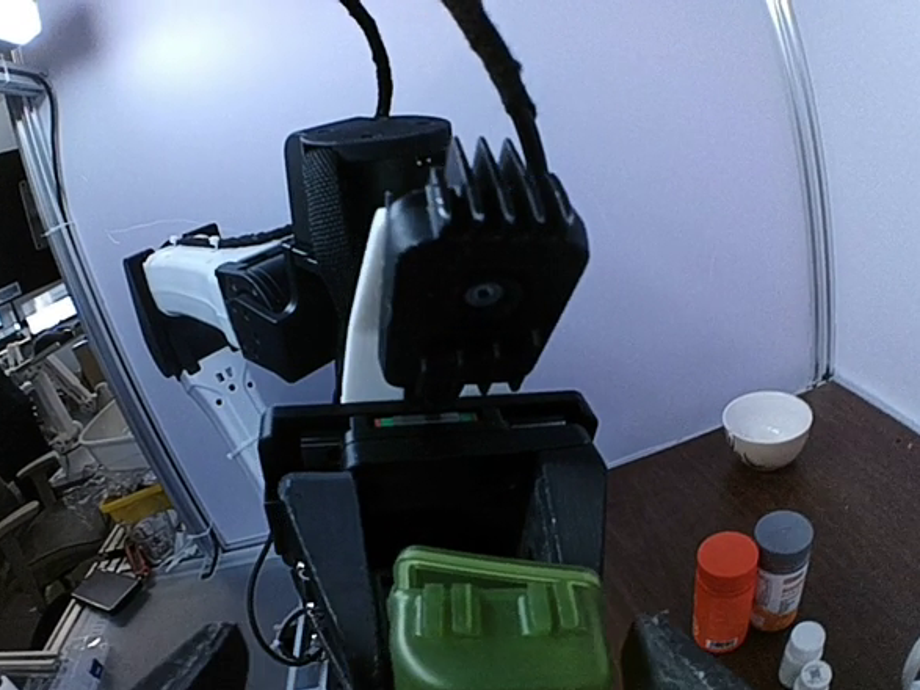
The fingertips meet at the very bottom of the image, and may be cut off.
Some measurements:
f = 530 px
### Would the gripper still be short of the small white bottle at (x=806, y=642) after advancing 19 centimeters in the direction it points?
no

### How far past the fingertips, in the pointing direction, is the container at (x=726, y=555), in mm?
Around 206 millimeters to go.

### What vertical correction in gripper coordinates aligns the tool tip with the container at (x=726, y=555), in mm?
The gripper's vertical error to the container at (x=726, y=555), expressed in its own frame, is 187 millimeters down.

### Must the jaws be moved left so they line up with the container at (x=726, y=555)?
no

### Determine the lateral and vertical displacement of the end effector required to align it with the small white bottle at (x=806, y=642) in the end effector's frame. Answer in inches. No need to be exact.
To line the gripper up with the small white bottle at (x=806, y=642) in its own frame, it should move 11 inches right and 9 inches down.

